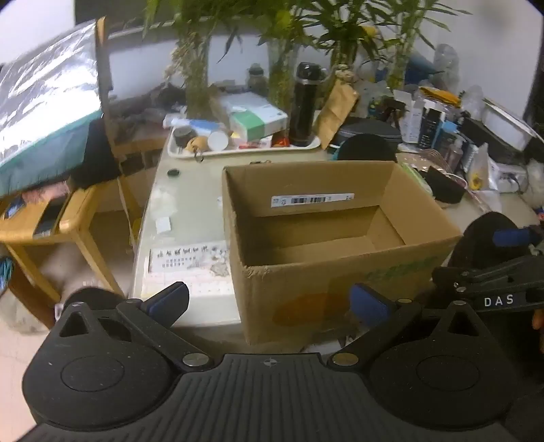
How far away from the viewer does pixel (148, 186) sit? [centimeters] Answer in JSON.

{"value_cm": 102.7}

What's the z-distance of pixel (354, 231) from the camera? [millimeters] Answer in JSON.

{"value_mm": 436}

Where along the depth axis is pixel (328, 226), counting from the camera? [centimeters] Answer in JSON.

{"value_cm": 41.2}

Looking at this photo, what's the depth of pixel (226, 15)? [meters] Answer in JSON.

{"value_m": 0.517}

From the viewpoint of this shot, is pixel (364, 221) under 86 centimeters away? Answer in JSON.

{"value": true}

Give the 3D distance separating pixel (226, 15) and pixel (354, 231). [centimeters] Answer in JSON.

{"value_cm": 67.1}

